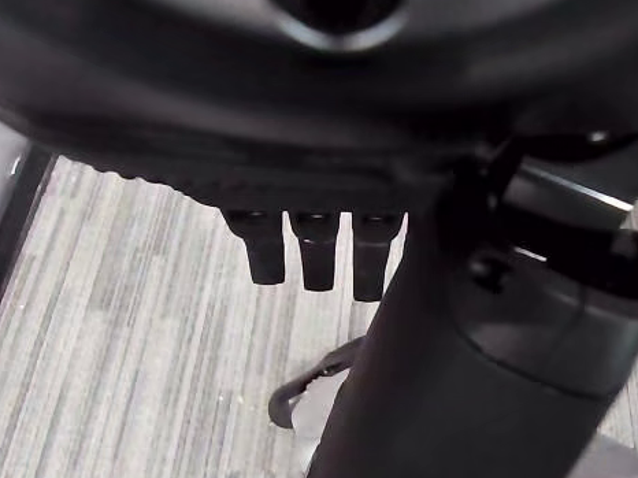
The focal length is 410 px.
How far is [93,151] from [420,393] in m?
0.07

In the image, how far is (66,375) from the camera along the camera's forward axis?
65.3 cm

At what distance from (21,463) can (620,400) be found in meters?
0.89

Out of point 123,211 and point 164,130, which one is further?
point 123,211

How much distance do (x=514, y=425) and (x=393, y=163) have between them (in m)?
0.06

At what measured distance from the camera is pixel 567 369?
64 mm

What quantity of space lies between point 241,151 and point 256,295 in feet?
2.05

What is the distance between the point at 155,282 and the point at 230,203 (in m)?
0.66

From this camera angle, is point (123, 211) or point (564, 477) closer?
point (564, 477)

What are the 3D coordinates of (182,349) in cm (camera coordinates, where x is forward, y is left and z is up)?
(64.6, 20.8, -17.2)

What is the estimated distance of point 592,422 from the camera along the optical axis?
0.07m

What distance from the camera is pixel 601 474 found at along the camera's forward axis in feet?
0.41

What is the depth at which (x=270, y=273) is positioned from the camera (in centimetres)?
16.5

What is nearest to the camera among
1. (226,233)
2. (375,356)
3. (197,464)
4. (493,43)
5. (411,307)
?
(493,43)

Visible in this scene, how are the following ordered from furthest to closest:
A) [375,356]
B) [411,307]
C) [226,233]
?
[226,233]
[375,356]
[411,307]

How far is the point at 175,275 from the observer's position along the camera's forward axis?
0.69m

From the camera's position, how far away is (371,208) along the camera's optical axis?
0.264 feet

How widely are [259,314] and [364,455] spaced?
22.51 inches

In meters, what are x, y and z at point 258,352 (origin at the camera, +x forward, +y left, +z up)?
(0.629, 0.092, -0.175)

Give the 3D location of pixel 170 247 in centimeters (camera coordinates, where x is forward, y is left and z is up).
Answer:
(71.7, 24.2, -1.7)

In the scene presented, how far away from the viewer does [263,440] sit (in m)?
0.59

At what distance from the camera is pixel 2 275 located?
71.3 centimetres

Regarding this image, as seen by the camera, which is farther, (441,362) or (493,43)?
(441,362)
